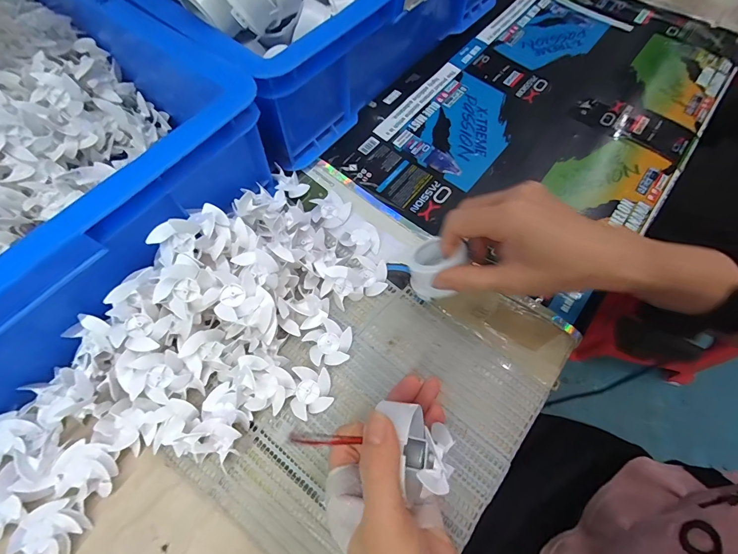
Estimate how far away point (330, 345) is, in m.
0.29
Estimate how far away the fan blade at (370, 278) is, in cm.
32.9
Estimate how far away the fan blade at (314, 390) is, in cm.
28.4
